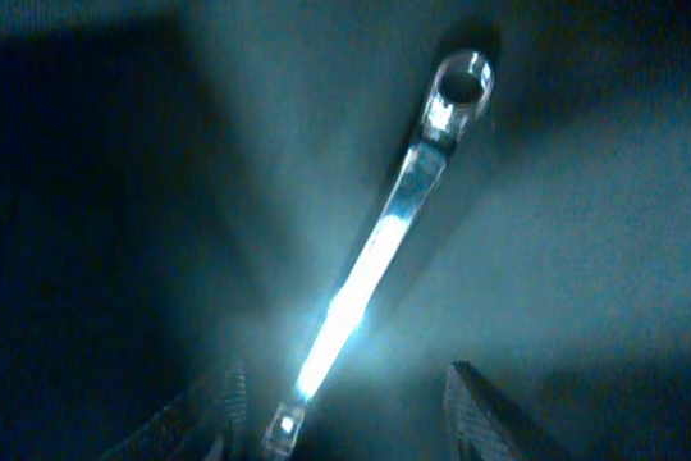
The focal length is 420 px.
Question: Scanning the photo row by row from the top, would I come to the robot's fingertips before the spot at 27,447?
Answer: yes

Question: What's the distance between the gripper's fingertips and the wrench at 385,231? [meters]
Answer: 0.046m

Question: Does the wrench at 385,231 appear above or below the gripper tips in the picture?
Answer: above

